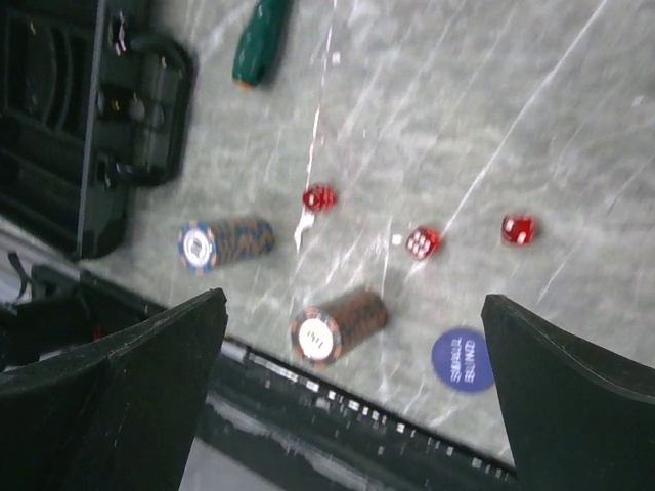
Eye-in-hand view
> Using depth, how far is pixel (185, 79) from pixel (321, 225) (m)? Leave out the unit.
0.183
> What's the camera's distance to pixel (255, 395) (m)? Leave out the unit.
0.423
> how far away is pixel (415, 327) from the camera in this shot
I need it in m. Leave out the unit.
0.328
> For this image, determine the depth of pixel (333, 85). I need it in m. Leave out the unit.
0.336
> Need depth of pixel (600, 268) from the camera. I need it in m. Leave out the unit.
0.257
